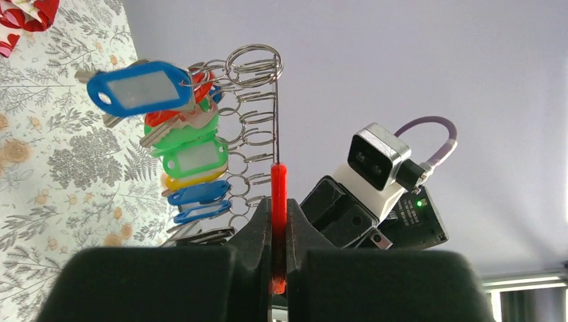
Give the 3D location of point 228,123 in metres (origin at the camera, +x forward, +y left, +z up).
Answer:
(0.749, 0.148, 0.105)

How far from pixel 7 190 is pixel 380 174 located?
428 millimetres

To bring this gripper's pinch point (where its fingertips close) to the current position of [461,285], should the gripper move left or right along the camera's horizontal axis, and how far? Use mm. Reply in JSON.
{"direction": "right", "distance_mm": 22}

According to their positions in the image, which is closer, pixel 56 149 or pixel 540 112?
pixel 56 149

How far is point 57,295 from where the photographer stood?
0.031 meters

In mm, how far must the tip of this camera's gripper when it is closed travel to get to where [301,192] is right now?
619

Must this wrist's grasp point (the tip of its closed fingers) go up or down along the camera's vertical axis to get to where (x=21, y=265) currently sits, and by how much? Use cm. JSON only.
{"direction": "down", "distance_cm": 10.3}

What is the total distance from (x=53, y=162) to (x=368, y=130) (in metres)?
0.435

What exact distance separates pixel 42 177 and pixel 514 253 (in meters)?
1.015

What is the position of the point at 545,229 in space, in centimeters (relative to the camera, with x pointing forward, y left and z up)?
(71.8, -65.5, -16.5)

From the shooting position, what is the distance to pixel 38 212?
373 millimetres

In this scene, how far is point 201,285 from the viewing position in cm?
3.2

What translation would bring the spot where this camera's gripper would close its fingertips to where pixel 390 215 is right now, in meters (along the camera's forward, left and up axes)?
(0.139, -0.108, -0.033)

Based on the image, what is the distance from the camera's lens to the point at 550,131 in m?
0.661

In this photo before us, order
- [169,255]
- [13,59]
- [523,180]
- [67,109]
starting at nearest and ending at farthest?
[169,255] < [13,59] < [67,109] < [523,180]

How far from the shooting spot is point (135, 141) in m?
0.596

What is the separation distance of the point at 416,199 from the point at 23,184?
1.534 feet

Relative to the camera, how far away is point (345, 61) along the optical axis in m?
0.679

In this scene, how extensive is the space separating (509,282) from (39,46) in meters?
1.111

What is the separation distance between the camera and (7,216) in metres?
0.339

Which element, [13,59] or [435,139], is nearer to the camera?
[13,59]

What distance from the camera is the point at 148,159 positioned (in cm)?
62.7

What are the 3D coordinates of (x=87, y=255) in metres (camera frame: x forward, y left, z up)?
(0.034, 0.024, -0.011)

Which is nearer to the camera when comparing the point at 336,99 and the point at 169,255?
the point at 169,255

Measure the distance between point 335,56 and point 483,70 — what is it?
33.5 cm

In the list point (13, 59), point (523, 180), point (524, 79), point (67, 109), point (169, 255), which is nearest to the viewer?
point (169, 255)

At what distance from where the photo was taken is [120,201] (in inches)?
20.63
